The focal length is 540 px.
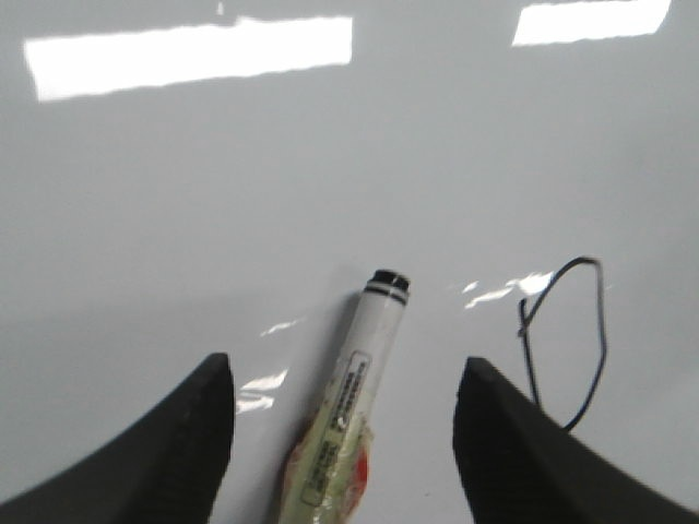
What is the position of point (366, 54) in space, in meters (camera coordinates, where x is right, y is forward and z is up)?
(0.006, 0.190, 0.066)

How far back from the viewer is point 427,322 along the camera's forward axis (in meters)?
0.205

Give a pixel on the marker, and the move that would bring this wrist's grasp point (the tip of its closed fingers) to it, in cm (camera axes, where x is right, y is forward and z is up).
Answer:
[356, 399], offset (0.2, 5.0, -1.6)

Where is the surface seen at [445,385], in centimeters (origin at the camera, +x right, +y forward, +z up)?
(3.7, 20.8, -5.6)

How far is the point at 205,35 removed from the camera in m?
0.164

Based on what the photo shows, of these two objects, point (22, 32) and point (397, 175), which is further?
point (397, 175)

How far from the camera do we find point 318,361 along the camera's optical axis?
18.4 cm

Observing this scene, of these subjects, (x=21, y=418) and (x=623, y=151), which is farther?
(x=623, y=151)

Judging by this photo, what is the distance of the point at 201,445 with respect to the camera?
0.286 feet

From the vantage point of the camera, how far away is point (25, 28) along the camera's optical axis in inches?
5.57

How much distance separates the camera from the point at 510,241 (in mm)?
225

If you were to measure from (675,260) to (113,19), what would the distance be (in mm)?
275

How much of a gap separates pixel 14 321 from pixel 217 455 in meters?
0.079

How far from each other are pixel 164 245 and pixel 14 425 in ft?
0.196

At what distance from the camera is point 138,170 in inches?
6.11

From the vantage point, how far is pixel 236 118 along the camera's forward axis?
168mm

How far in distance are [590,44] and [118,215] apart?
21.4 centimetres
